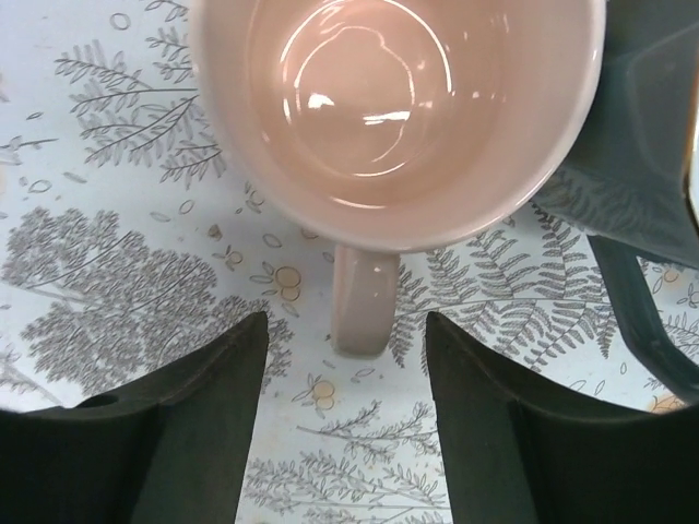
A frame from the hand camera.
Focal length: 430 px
deeper of the spot at pixel (403, 427) and the spot at pixel (140, 60) ... The spot at pixel (403, 427).
farther object (the spot at pixel (651, 341) | the spot at pixel (434, 254)) ... The spot at pixel (434, 254).
farther from camera (the spot at pixel (428, 354) vs the spot at pixel (365, 233)) ... The spot at pixel (428, 354).
the spot at pixel (630, 294) depth from viewpoint ... 14.1 cm.
